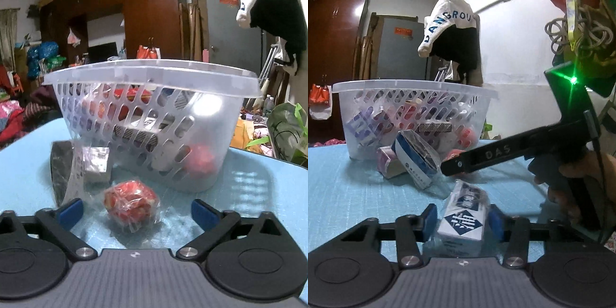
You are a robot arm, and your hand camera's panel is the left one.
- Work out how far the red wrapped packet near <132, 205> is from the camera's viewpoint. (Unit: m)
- 0.133m
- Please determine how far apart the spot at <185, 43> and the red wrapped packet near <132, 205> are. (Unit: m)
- 2.425m
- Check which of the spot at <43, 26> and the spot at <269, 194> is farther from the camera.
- The spot at <43, 26>
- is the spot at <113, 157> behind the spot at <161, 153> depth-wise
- Yes
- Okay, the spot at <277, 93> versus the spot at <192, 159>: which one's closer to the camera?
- The spot at <192, 159>
